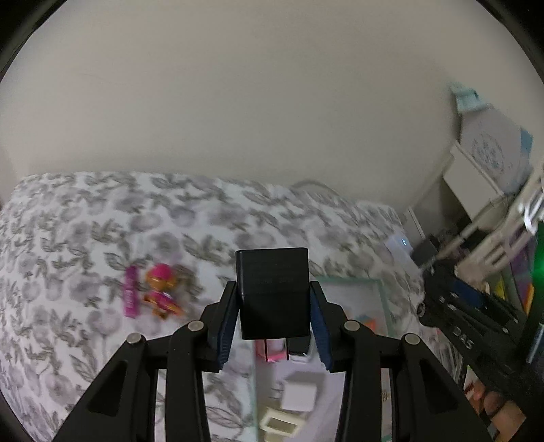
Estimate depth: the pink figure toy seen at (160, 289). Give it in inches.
Approximately 10.0 inches.
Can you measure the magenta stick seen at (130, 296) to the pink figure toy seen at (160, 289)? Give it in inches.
Approximately 2.1 inches.
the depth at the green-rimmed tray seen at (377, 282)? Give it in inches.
Approximately 13.4 inches.
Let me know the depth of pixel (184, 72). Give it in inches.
Approximately 11.1 inches.
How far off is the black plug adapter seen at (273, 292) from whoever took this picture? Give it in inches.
Approximately 4.2 inches.
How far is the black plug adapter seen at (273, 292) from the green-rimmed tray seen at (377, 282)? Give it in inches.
Approximately 12.2 inches.
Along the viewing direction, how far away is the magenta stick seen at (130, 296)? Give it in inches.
Approximately 9.6 inches.
